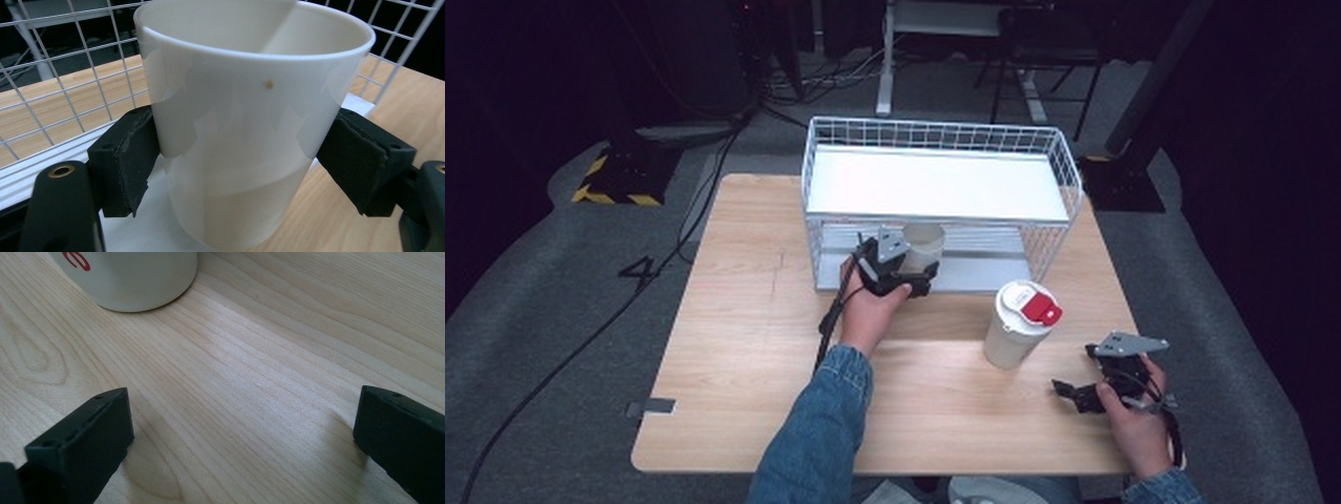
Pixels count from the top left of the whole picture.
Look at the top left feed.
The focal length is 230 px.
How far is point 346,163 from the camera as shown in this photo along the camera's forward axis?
83 mm

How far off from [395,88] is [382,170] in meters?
0.328

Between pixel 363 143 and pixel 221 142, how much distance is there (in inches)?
1.89

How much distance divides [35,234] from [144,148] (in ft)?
0.135

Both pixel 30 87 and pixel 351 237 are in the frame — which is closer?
pixel 351 237

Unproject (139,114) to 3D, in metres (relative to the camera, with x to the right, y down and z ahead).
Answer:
(-0.033, -0.005, 0.090)

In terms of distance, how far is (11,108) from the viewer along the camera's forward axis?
237 mm

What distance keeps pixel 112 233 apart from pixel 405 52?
0.294 metres

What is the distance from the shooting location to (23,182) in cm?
16.3

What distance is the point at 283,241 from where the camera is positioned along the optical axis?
15.8 centimetres

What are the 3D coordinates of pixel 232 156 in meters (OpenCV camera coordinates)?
(0.003, 0.009, 0.067)

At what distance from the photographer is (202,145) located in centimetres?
6.8

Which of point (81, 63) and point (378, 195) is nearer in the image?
point (378, 195)

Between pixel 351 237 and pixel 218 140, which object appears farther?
pixel 351 237

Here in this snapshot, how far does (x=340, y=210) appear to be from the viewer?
0.177 m

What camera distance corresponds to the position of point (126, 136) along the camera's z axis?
0.249 feet

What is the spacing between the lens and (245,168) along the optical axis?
70mm
